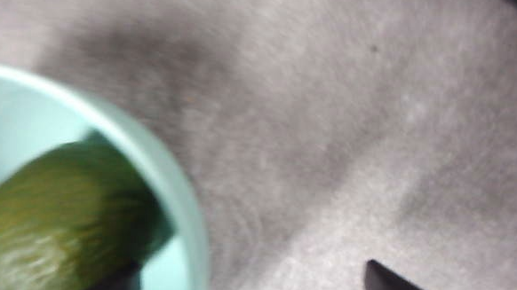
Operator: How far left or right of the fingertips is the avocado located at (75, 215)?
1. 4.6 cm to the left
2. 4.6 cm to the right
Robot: 1
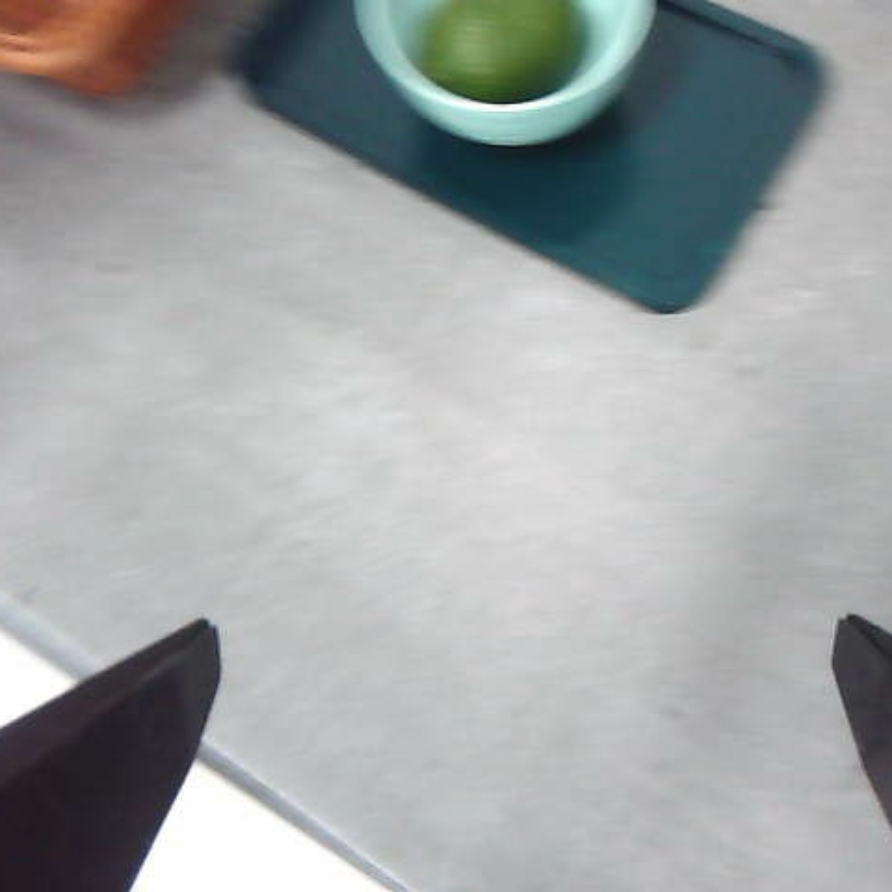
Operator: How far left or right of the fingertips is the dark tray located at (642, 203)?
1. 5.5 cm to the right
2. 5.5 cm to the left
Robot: 1
